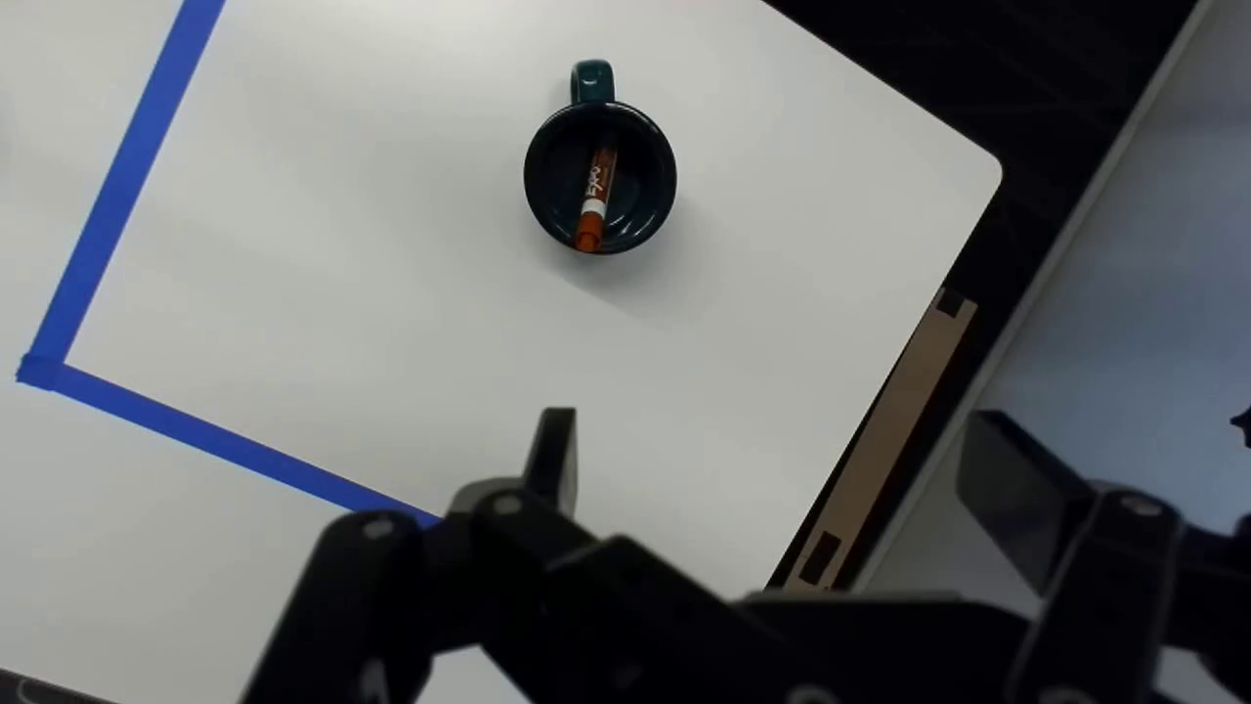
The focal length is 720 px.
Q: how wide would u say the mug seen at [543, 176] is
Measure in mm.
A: About 101 mm.
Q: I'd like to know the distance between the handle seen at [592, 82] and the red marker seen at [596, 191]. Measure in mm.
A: About 72 mm.
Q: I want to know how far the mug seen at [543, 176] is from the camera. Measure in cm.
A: About 50.4 cm.
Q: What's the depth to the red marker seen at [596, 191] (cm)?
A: About 50.0 cm.
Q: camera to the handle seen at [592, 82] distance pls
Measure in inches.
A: About 19.1 in.
